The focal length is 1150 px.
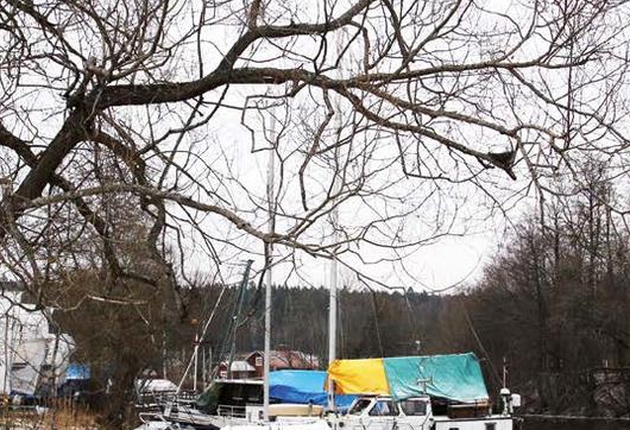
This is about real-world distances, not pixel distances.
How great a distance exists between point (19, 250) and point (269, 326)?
20690 mm

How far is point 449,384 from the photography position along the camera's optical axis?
4109 centimetres

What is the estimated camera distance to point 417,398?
39395 mm

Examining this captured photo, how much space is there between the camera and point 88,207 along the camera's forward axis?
14371mm

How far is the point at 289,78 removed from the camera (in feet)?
45.8

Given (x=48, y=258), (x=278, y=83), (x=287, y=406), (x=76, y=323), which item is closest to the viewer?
(x=48, y=258)

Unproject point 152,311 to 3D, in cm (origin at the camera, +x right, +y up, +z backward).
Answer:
(-453, -270, -3187)

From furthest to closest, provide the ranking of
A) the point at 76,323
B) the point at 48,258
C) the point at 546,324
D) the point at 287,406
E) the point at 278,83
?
the point at 546,324, the point at 287,406, the point at 76,323, the point at 278,83, the point at 48,258

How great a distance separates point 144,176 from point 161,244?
1.29 m

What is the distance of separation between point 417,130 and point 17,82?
4.69 meters

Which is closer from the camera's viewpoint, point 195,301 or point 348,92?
point 348,92

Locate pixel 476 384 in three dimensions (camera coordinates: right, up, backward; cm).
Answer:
(576, -608, -4161)

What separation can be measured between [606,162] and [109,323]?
2200 cm

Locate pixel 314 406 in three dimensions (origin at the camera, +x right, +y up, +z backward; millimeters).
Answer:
(-32, -6898, -41378)

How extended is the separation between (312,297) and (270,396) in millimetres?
23674

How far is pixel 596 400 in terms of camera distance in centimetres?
7288

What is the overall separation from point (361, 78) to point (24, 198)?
4103 mm

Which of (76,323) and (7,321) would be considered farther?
(76,323)

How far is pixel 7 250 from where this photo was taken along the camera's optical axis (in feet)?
39.8

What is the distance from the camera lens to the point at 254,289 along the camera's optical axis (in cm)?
4297

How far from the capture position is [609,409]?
235 ft

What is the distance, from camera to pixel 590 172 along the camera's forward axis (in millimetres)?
13080

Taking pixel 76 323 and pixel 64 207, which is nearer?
pixel 64 207
